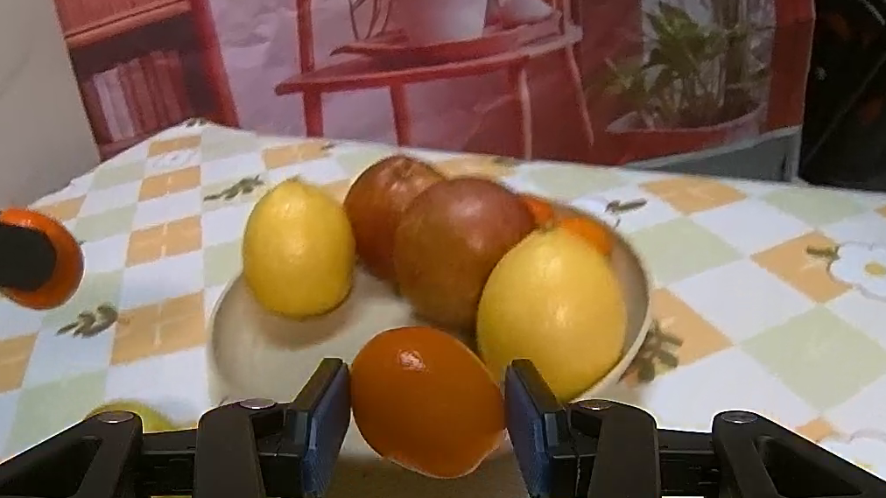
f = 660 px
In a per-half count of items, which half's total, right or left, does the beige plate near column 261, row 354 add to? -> left
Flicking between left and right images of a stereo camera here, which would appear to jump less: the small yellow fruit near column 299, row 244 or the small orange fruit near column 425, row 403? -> the small yellow fruit
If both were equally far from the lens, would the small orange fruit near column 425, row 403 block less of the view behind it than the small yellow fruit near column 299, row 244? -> yes
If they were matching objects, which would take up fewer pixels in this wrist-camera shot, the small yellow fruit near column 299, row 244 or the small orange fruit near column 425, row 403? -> the small yellow fruit
